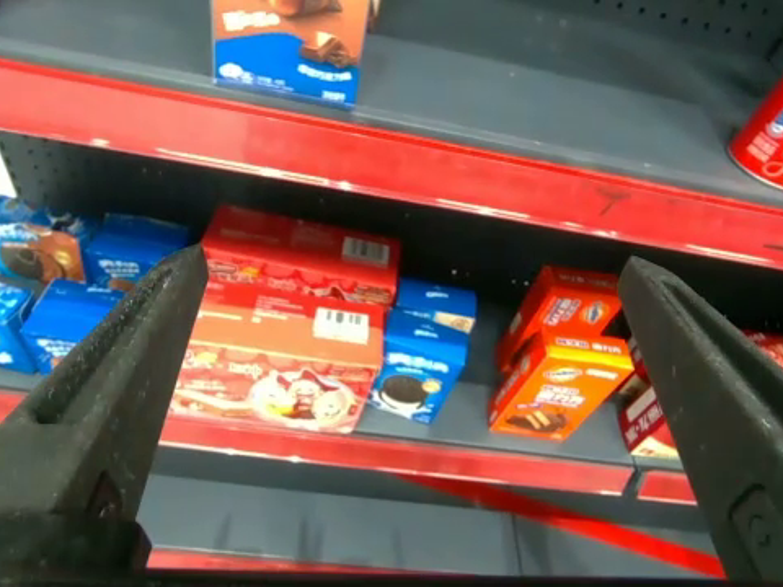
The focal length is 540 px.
How much length does the red box at [284, 253] have?

It's about 23.3 centimeters long.

Which is nearer to us in this shot, the red box at [284, 253] or the grey shelf board at [601, 97]?

The grey shelf board is in front.

